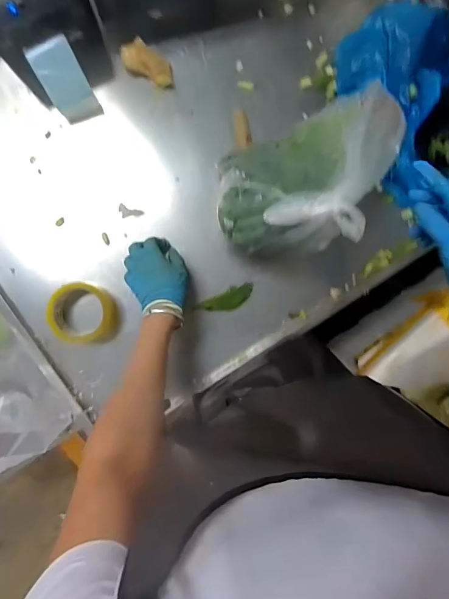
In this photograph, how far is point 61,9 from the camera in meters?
0.51

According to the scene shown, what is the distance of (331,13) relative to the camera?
68.0cm

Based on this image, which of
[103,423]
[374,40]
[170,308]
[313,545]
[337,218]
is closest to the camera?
[313,545]

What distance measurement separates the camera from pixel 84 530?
0.997 ft

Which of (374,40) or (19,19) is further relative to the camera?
(374,40)

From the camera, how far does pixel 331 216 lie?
45.9 cm

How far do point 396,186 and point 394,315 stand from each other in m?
0.49

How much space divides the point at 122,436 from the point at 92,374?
0.29 metres

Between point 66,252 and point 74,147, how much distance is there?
180mm

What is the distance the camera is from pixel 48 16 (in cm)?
51.3

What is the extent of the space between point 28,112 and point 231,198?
1.267ft

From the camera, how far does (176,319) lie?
54.0cm

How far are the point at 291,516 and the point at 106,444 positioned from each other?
23.3 centimetres

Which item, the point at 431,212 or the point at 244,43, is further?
the point at 244,43

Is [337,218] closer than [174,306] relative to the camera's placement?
Yes

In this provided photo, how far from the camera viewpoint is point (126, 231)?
2.133 feet

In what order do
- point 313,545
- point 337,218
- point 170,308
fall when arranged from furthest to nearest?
point 170,308 > point 337,218 > point 313,545

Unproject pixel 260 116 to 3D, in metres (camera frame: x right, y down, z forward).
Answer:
(0.061, -0.313, 0.646)

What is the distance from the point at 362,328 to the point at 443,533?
91.6cm

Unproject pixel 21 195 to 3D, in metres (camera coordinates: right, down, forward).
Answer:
(-0.338, -0.174, 0.630)

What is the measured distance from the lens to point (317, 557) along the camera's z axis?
21.1cm

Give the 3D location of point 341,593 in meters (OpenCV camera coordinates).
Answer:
(0.060, 0.151, 0.194)

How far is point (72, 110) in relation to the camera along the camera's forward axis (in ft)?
2.01
